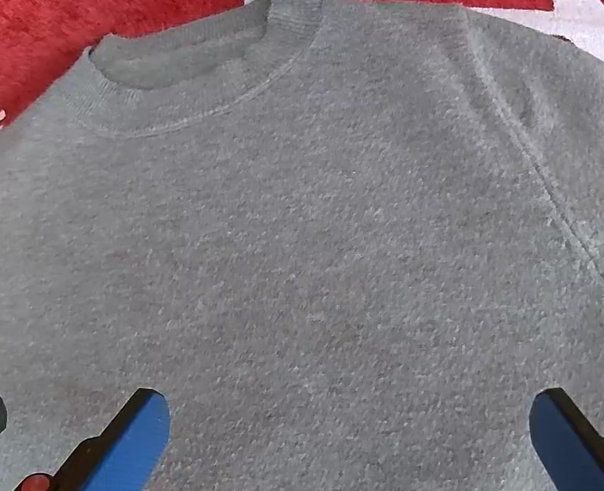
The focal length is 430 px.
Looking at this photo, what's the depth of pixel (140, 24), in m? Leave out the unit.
0.241
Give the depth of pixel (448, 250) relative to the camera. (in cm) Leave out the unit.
16.4
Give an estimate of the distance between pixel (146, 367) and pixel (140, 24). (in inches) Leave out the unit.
8.3
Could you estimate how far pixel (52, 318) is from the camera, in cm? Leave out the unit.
20.2
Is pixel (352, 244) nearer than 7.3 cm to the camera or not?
no
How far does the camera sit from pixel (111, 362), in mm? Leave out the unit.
186
